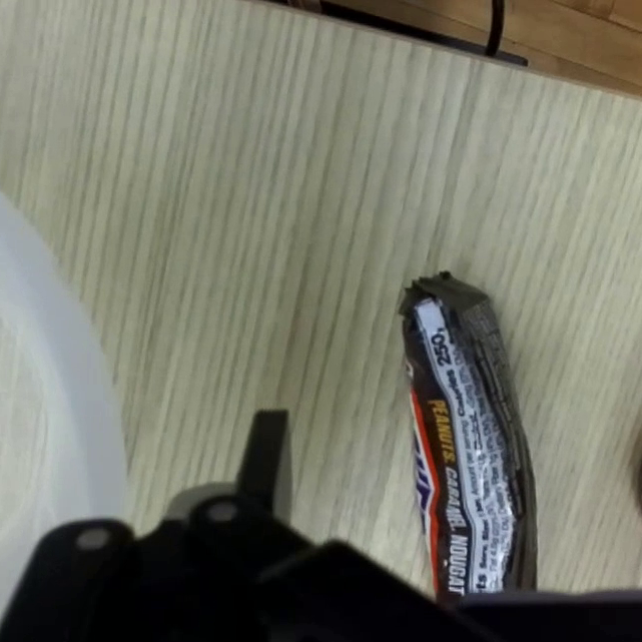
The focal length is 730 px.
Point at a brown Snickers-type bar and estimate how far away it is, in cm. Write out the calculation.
Pixel: (475, 477)
Endpoints: (415, 441), (520, 426)
Span in the image = sqrt((520 - 415)^2 + (441 - 426)^2) = 106 px
Physical span ≈ 3.1 cm
Distance = focal length * physical span / span in the image = 730 * 3.1 / 106 = 21.3 cm
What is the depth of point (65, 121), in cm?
21.7
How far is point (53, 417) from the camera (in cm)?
22.9
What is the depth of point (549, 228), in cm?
22.2
